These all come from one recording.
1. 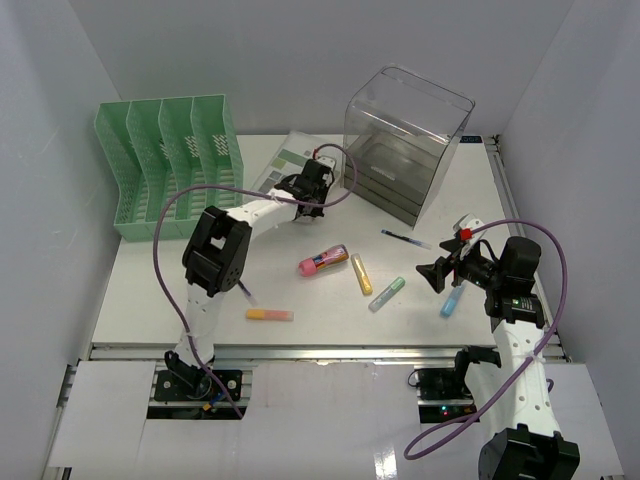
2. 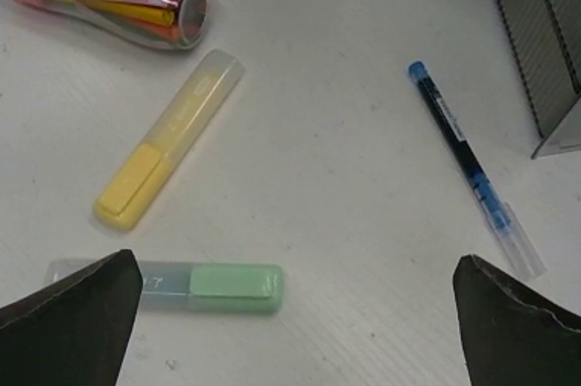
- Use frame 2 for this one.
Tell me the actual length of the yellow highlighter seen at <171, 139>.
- 12.1 centimeters
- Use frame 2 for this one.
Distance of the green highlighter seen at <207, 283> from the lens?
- 29.3 centimeters
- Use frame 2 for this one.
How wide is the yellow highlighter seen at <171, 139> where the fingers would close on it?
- 2.5 centimeters
